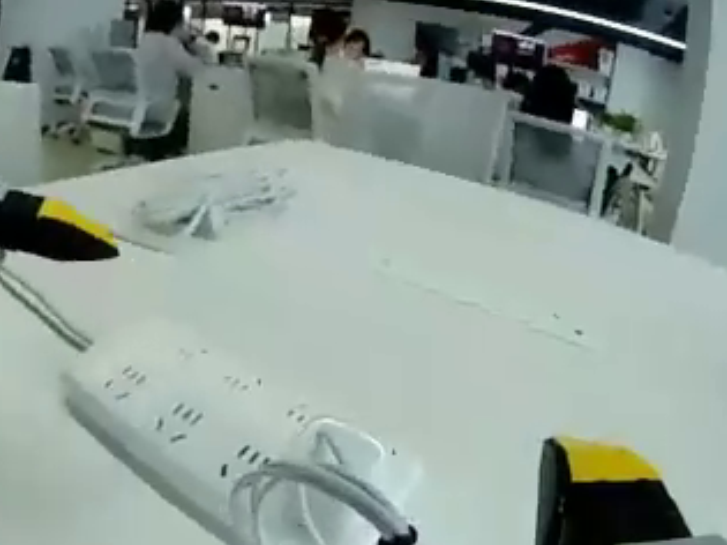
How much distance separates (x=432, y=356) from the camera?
39.0 cm

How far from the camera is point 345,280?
488mm

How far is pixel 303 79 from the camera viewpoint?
1.97m

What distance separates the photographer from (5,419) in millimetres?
223

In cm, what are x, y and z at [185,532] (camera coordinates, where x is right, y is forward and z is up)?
(-7.9, 20.1, -12.8)

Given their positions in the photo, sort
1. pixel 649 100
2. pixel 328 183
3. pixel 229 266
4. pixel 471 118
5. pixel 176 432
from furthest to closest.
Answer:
pixel 649 100 > pixel 471 118 > pixel 328 183 > pixel 229 266 > pixel 176 432

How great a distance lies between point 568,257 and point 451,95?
2.147 feet

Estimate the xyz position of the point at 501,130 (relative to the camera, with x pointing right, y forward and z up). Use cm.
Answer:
(35.0, 113.4, 33.7)

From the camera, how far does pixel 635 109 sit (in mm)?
4668

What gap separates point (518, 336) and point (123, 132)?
3.10m

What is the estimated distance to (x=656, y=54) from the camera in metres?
4.53

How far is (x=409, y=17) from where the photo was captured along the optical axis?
4654 millimetres

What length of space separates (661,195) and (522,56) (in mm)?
2702

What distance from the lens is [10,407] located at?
232mm

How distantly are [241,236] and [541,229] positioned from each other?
0.50 meters

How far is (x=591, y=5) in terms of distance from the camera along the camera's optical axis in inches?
175.09

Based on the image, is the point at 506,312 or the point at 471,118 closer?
the point at 506,312

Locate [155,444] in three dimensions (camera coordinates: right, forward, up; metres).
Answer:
(-0.102, 0.223, -0.090)

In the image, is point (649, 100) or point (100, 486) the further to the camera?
point (649, 100)

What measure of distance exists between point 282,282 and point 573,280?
0.38 meters

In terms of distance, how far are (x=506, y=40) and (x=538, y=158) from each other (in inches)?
149.87

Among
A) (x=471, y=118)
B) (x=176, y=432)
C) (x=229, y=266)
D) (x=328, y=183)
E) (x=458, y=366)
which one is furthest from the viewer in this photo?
(x=471, y=118)

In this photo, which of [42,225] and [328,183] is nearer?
[42,225]
